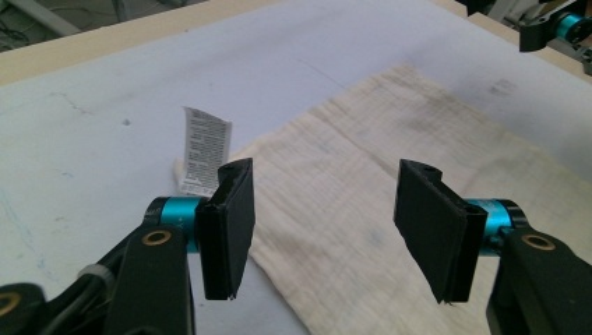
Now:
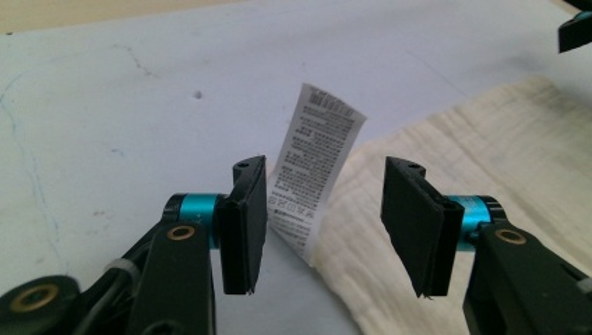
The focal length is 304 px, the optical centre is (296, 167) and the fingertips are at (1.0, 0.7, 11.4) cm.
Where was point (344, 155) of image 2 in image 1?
[226, 148]
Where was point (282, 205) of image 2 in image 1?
[194, 190]
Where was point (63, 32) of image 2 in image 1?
[5, 89]
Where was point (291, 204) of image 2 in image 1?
[198, 188]
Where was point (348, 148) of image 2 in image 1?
[228, 143]
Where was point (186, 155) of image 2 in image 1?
[122, 169]
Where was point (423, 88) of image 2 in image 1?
[307, 87]
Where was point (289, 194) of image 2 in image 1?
[196, 181]
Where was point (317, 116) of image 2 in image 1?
[202, 125]
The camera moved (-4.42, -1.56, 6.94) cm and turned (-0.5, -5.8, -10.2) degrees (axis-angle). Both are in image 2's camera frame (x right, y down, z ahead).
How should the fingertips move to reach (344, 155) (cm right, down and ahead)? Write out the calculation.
In image 1: (226, 148)
Lens distortion: small
Corrected for the turn = (226, 148) rotated by (0.5, 5.8, 10.2) degrees = (262, 137)
Shift in x = 262 - 344 = -82 px
Pixels from centre = 262 - 296 = -34 px
Depth = (focal length * move right - pixels from centre * move ahead) / shift = (304 * (-4.42) - (-34) * 6.94) / (-82) = (-1343.68 - (-235.96)) / (-82) = -1107.72 / (-82) = 13.5 cm
Right of the camera = (x - centre x) * depth / focal length = (344 - 296) * 13.5 / 304 = 2.1 cm
Down from the camera = (y - centre y) * depth / focal length = (155 - 167) * 13.5 / 304 = -0.5 cm
From the fingertips = (right, down, depth) - fingertips = (2.1, -0.5, 13.5) - (1.0, 0.7, 11.4) = (1.1, -1.2, 2.1) cm
Between the fingers? no
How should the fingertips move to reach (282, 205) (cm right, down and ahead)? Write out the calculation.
In image 1: (194, 190)
Lens distortion: small
Corrected for the turn = (194, 190) rotated by (0.5, 5.8, 10.2) degrees = (225, 172)
Shift in x = 225 - 282 = -57 px
Pixels from centre = 225 - 296 = -71 px
Depth = (focal length * move right - pixels from centre * move ahead) / shift = (304 * (-4.42) - (-71) * 6.94) / (-57) = (-1343.68 - (-492.74)) / (-57) = -850.94 / (-57) = 14.9 cm
Right of the camera = (x - centre x) * depth / focal length = (282 - 296) * 14.9 / 304 = -0.7 cm
Down from the camera = (y - centre y) * depth / focal length = (205 - 167) * 14.9 / 304 = 1.9 cm
From the fingertips = (right, down, depth) - fingertips = (-0.7, 1.9, 14.9) - (1.0, 0.7, 11.4) = (-1.7, 1.2, 3.5) cm
Between the fingers? no
